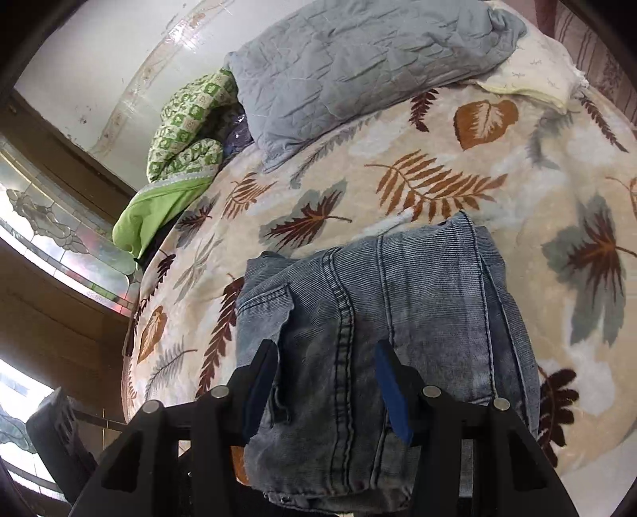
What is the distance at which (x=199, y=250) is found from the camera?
484mm

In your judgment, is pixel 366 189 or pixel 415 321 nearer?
pixel 415 321

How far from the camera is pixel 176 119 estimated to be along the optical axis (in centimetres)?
47.1

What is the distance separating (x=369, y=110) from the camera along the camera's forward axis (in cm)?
38.2

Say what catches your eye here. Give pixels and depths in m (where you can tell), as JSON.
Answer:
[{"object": "pants", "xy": [418, 286], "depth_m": 0.153}, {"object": "patterned glass window", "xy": [48, 223]}]

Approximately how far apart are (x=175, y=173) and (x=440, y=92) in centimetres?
65.4

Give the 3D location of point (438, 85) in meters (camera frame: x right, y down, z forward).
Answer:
(0.220, -0.373, 0.316)

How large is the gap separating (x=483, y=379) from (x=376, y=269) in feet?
0.34

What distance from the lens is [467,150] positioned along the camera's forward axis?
248mm

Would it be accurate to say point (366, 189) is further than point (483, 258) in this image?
Yes

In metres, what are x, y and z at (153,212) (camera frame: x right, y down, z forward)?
(-0.473, -0.189, 0.547)

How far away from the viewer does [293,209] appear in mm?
369

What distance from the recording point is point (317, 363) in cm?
16.5

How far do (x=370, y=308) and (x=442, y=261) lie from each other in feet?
0.19

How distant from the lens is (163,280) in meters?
0.54

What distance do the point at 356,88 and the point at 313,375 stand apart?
0.45m

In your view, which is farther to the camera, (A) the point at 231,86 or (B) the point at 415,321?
(A) the point at 231,86

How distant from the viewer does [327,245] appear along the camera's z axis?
0.29 metres
